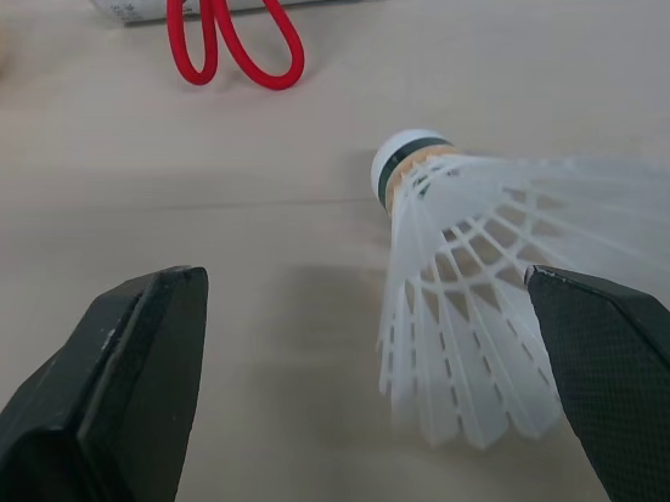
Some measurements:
Prompt: Determine whether the point at (197, 112) is positioned farther from the camera than the point at (75, 361).
Response: Yes

Prompt: Estimate the camera's range to the point at (424, 110). I need it in cm. Digits only.
Response: 16.6

Prompt: closer one? the point at (632, 319) / the point at (485, 339)
Response: point at (632, 319)

Prompt: please estimate depth for the point at (480, 475)
I need it in cm. Digits only.
Response: 8.7

Prompt: Is the camera more than 10 centimeters away from the point at (282, 78)?
Response: Yes

